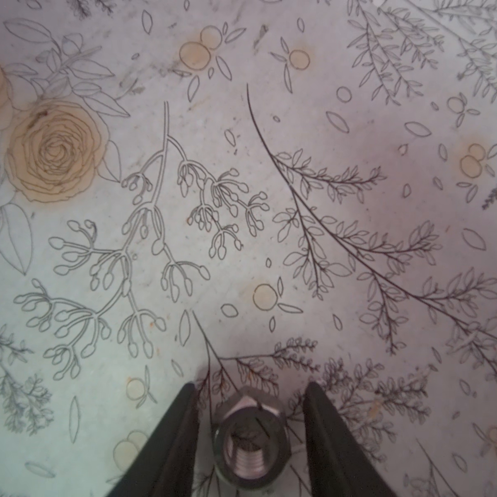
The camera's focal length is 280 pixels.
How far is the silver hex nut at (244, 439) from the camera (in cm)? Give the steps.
True size ≈ 2.4 cm
Edges: (213, 447), (285, 430)
Size in pixels = √((285 - 213)² + (447 - 430)²) = 74 px
Distance from the camera = focal length × true size / size in pixels = 280 × 2.4 / 74 = 9.1 cm
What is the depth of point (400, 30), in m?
0.116
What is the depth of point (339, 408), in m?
0.100
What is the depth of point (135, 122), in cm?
11.0
